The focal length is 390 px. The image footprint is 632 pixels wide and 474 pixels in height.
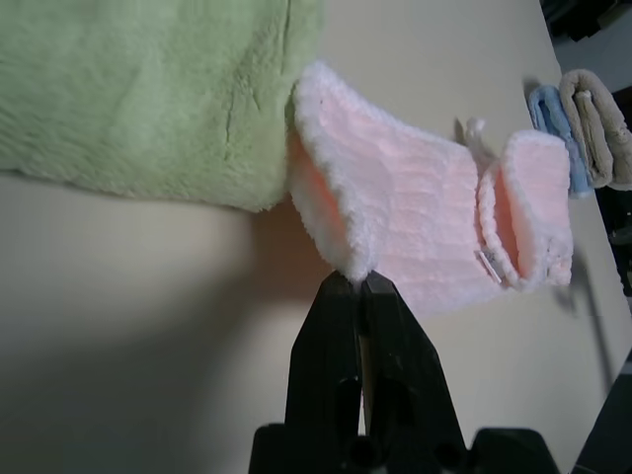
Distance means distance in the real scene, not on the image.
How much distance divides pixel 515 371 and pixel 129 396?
29.4cm

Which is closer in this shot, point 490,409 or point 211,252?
point 211,252

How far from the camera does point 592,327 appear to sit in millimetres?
496

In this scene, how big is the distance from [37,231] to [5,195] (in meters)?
0.012

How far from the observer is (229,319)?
14.5cm

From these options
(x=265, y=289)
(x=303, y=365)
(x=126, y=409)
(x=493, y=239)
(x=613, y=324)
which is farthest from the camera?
(x=613, y=324)

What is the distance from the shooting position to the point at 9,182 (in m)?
0.106

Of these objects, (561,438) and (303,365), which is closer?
(303,365)

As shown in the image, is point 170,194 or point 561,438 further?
point 561,438

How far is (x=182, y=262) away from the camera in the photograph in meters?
0.137

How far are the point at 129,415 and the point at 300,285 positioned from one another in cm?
8.2

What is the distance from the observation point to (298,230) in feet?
0.587

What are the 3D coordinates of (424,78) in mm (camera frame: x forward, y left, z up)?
(316, -88, 135)

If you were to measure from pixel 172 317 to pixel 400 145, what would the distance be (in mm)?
136

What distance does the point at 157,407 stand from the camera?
0.396 feet

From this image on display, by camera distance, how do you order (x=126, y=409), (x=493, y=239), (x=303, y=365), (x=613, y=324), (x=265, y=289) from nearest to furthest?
1. (x=303, y=365)
2. (x=126, y=409)
3. (x=265, y=289)
4. (x=493, y=239)
5. (x=613, y=324)

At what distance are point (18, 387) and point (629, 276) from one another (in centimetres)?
89.0

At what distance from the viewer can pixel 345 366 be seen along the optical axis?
77 millimetres

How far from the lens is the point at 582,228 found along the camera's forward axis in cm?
58.9

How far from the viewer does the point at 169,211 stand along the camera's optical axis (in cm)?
13.7

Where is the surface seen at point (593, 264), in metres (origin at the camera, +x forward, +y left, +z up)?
(0.586, -0.423, -0.032)

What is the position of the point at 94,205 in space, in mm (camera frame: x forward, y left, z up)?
(120, 69, 12)

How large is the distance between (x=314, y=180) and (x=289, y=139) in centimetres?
1.8
